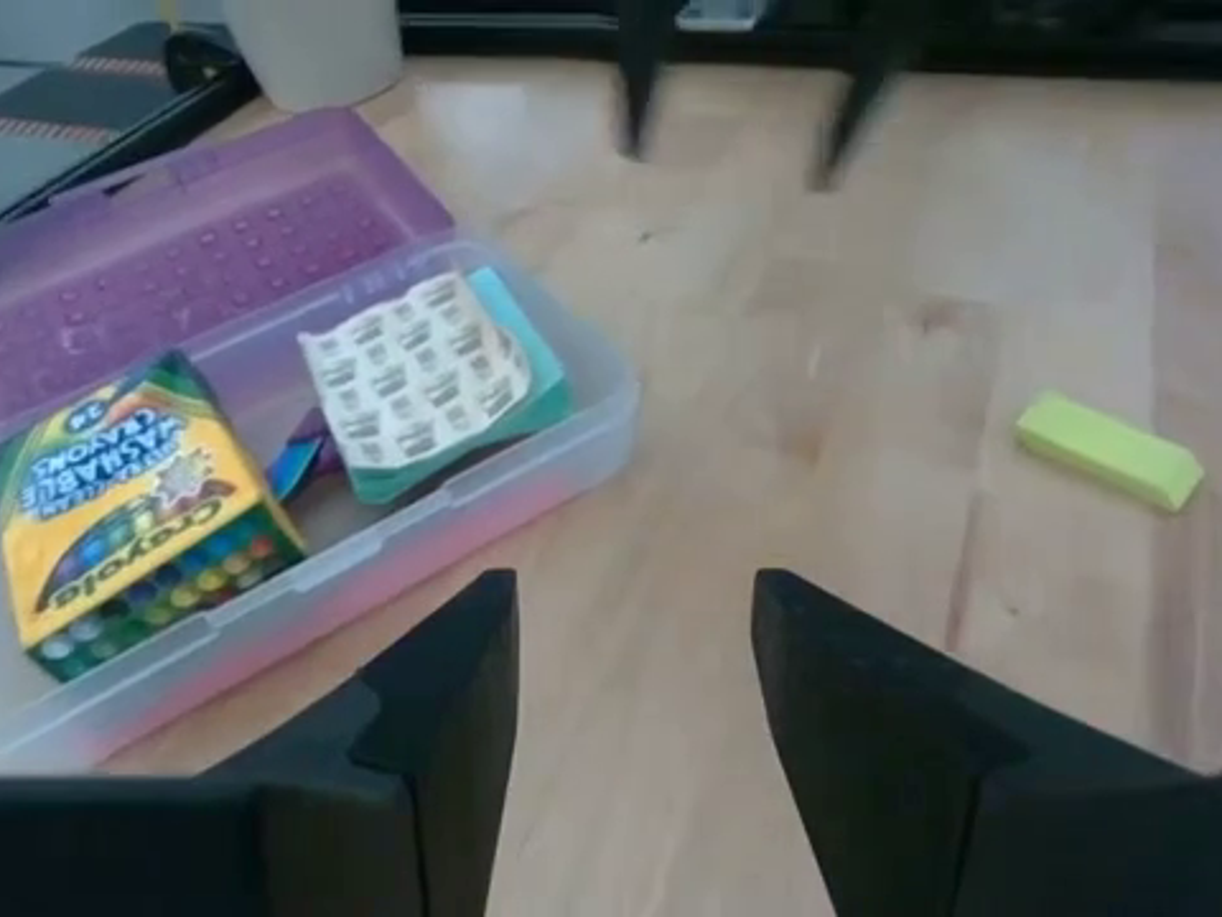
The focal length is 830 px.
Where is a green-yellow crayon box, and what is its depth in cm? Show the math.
Location: (146, 526)
Edges: (8, 573), (246, 451)
Size in the image = sqrt((246 - 8)^2 + (573 - 451)^2) = 267 px
Physical size ≈ 7.3 cm
Depth = focal length * physical size / size in the image = 830 * 7.3 / 267 = 22.7 cm
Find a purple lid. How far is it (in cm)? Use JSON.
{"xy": [39, 304], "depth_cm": 37.5}
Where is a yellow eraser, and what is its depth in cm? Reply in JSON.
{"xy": [1149, 467], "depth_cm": 24.5}
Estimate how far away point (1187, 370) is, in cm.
27.6
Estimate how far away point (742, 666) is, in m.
0.225
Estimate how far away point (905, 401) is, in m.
0.284
